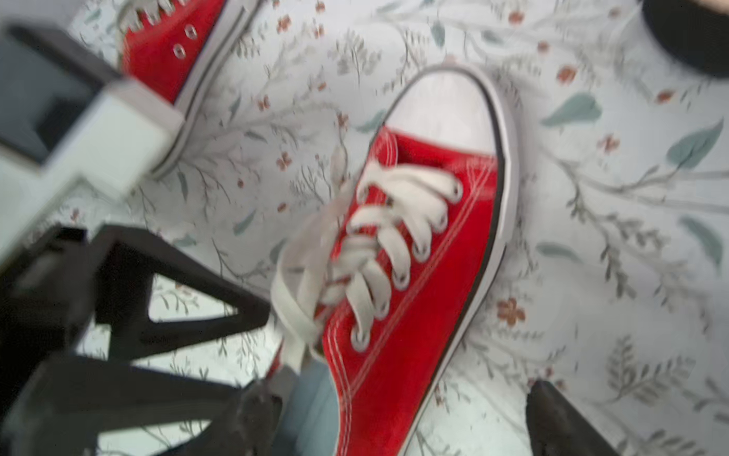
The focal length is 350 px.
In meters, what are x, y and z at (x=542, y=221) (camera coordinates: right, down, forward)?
(0.100, -0.004, 0.187)

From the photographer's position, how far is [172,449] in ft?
0.478

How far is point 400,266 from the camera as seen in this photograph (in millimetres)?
157

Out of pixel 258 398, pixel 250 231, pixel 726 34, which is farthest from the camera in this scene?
pixel 250 231

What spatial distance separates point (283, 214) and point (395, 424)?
0.523ft

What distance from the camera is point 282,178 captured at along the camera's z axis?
277mm

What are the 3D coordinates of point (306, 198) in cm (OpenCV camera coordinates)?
(-4.0, -2.1, 26.2)

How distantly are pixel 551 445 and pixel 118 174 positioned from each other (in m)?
0.140

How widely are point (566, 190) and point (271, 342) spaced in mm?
204

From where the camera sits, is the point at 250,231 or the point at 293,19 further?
the point at 293,19

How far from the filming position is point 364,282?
146 mm

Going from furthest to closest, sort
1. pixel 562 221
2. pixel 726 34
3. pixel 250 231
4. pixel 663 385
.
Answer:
1. pixel 250 231
2. pixel 562 221
3. pixel 663 385
4. pixel 726 34

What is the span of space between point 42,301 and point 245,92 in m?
0.237

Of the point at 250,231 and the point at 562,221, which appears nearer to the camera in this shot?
the point at 562,221

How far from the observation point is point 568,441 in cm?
7.4

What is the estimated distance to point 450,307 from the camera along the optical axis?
16.6cm

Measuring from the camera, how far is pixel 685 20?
137 millimetres

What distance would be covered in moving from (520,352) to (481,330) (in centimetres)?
2.2

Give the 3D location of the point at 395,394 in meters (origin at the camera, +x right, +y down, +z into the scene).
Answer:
(0.014, 0.066, 0.155)

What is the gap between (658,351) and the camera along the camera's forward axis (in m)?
0.152

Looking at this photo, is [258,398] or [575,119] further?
[575,119]

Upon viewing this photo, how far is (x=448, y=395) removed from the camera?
188 mm
